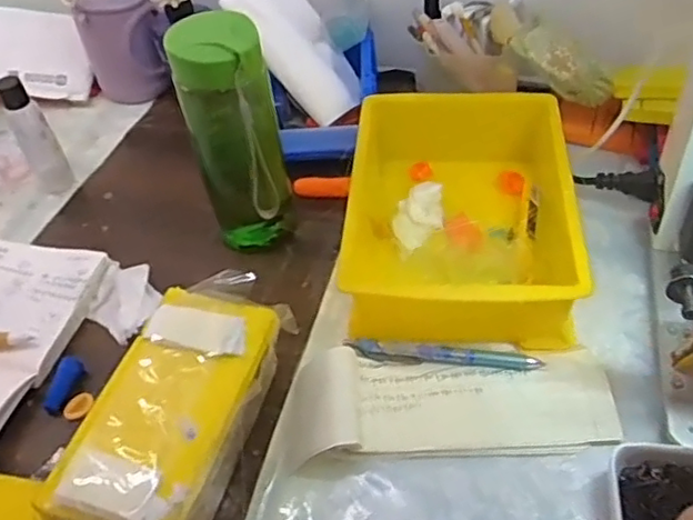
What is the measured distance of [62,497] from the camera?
0.37 m

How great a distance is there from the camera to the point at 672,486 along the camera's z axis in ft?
1.33

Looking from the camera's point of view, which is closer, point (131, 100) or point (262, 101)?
point (262, 101)

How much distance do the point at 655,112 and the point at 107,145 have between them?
1.834 ft

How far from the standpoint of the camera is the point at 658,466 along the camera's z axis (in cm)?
41.8

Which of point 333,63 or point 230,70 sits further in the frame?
point 333,63

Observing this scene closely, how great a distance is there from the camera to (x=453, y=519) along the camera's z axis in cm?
42.8

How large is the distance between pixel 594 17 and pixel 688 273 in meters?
0.49

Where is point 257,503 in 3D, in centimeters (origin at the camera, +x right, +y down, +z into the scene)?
(-5.7, 15.7, 45.2)

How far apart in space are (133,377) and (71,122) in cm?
45.0

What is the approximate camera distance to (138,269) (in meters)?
0.59

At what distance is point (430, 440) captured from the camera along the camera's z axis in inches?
18.43

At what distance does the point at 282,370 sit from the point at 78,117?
43.5 centimetres

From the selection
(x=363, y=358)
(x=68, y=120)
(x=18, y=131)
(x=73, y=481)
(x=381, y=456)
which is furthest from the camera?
(x=68, y=120)

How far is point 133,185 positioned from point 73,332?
0.608 ft

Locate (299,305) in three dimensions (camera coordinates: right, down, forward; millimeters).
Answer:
(-37, 36, 557)

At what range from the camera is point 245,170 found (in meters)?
0.54

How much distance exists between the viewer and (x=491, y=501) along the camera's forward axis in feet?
1.42

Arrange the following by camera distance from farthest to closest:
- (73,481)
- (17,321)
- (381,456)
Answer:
(17,321) > (381,456) > (73,481)

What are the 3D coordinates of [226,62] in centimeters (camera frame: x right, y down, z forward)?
(-8.4, -13.8, 47.6)

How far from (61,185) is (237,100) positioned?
27.9cm

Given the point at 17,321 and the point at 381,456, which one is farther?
the point at 17,321

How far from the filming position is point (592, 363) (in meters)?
0.48
